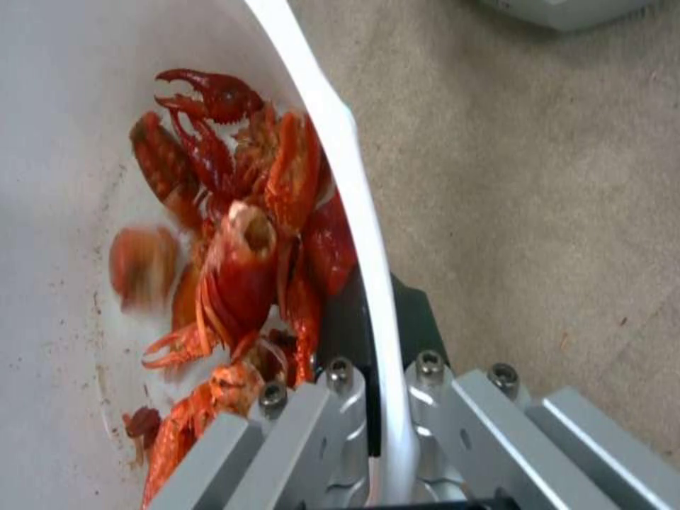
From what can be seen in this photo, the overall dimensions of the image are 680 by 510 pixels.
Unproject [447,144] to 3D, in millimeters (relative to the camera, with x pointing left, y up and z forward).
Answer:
(-215, 166, 694)

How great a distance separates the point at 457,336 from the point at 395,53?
18.29 inches

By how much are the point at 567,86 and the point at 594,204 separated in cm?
15.9

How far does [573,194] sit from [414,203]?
28.1 centimetres

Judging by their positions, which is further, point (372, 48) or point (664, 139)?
point (372, 48)

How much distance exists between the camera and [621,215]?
1.841 feet

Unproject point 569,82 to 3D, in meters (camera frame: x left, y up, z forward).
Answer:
(-0.393, 0.222, 0.589)

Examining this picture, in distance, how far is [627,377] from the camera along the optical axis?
564mm

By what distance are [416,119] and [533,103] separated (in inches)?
8.40

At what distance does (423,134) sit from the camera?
2.351 ft

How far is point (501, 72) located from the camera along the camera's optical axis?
64.0cm

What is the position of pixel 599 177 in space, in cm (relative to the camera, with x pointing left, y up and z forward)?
(-43.3, 9.8, 57.4)

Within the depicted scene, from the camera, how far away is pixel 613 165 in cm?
56.4

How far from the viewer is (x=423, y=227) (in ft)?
2.380

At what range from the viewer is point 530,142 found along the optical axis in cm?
62.1

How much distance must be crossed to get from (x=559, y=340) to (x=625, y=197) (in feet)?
0.670

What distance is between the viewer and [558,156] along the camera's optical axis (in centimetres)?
60.0

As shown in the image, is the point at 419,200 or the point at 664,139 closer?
the point at 664,139

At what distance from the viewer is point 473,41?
66.2 centimetres

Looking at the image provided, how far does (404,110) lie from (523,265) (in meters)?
0.330

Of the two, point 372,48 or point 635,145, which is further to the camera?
point 372,48
